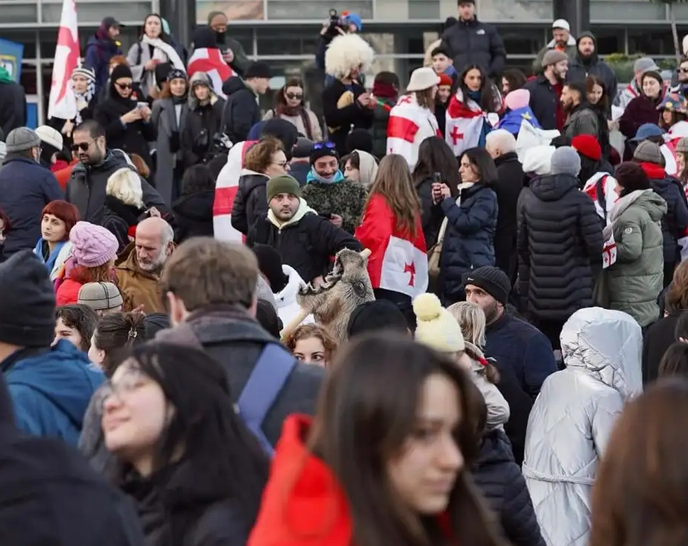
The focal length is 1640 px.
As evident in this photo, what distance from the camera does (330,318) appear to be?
805 cm

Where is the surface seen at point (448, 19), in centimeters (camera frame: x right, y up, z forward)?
(122, 297, 1915)

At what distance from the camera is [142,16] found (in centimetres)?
2952

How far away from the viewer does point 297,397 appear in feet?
13.8

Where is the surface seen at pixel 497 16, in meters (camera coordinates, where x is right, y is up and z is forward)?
(2.88, 4.81, 30.78)

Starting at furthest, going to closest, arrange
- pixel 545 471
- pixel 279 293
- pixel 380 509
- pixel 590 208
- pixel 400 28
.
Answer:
pixel 400 28
pixel 590 208
pixel 279 293
pixel 545 471
pixel 380 509

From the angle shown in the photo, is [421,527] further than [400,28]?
No

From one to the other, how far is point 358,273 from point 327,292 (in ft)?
0.95

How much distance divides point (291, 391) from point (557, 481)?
2.59m

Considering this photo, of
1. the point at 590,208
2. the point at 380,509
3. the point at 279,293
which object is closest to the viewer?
the point at 380,509

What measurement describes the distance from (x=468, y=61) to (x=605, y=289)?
7.48m

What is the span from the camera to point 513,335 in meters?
7.78

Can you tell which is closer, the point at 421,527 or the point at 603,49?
the point at 421,527

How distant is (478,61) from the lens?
60.4 feet

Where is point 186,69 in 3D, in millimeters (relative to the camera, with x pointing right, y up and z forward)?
(-1718, 2226, 17931)

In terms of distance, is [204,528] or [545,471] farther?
[545,471]

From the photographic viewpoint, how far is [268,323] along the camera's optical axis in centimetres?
648

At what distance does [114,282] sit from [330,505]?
6256 millimetres

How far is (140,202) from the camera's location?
35.9ft

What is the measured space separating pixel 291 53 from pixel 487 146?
17.8 metres

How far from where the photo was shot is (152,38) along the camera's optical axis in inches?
689

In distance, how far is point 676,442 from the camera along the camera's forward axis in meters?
2.79

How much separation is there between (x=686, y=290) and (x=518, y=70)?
28.2ft
